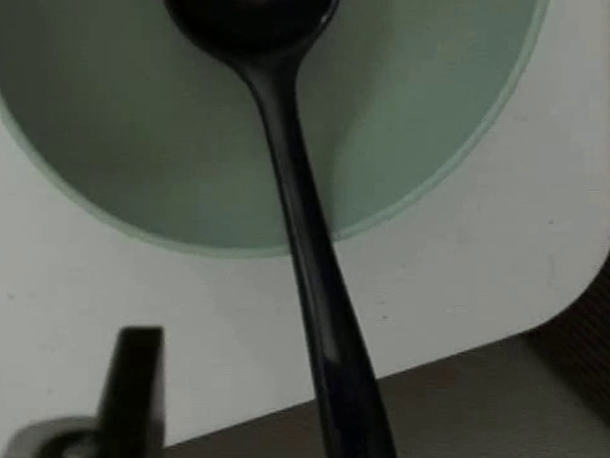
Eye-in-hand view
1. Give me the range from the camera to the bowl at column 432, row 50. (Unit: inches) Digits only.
11.3
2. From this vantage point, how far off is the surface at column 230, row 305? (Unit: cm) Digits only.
36.1
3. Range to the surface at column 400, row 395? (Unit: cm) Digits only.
68.4
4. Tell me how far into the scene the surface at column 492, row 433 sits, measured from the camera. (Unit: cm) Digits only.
65.9
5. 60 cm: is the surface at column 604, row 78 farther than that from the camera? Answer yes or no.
No.
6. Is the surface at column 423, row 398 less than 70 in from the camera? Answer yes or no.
Yes.
